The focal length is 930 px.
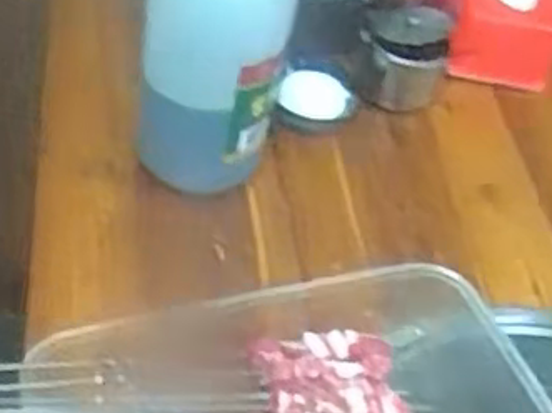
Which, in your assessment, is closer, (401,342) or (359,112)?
(401,342)

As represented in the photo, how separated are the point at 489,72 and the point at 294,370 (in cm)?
44.5

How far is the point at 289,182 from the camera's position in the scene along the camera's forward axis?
2.680 feet

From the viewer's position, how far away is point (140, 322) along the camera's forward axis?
664mm

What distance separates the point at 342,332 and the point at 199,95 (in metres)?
0.218

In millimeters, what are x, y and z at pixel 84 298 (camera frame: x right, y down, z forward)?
(-158, 76, 756)

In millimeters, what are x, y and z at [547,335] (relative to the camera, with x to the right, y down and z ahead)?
(212, 102, 761)

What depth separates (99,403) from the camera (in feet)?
2.000

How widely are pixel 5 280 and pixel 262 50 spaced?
0.851 meters

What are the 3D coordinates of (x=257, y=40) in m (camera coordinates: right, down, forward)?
(-0.015, -0.125, 0.716)

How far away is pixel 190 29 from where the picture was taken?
2.369 feet

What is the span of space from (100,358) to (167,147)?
22.4cm

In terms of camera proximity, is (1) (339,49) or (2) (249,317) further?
(1) (339,49)

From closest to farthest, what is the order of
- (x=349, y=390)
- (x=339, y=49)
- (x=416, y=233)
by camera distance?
(x=349, y=390)
(x=416, y=233)
(x=339, y=49)

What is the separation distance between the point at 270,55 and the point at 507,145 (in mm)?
290

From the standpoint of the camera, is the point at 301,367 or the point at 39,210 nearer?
the point at 301,367

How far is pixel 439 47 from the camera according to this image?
876 millimetres

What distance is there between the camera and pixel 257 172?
2.657 ft

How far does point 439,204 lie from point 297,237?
158mm

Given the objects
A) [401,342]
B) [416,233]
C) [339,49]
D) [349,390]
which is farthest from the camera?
[339,49]

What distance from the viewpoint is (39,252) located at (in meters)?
0.762

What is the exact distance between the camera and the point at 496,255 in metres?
0.870

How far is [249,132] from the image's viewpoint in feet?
2.537
